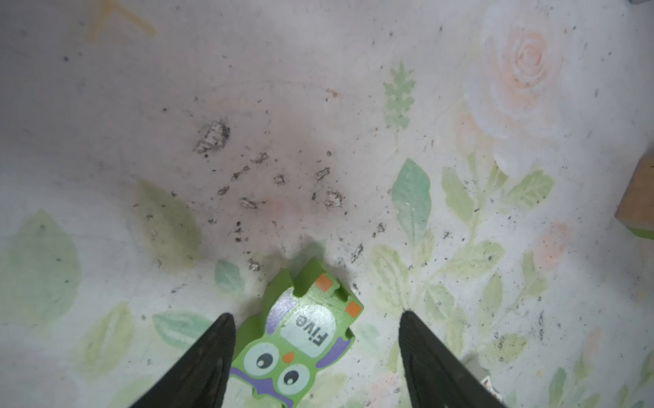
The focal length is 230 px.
(1) What's the depth to the surface at column 149, row 35? Use inches. Round it.
Solution: 4
(2) depth of the surface at column 157, row 33
Use inches. Round it.
Solution: 4
(3) Verify: the surface at column 263, row 352 has smaller depth from the camera than the surface at column 505, row 144. Write 1 for yes and 0 for no.
Solution: 1
(4) Compute the depth of the surface at column 265, row 21 in camera coordinates. Use inches. Round it.
Solution: 4
(5) depth from camera for the surface at column 247, row 376
Use inches. Round it.
Solution: 5
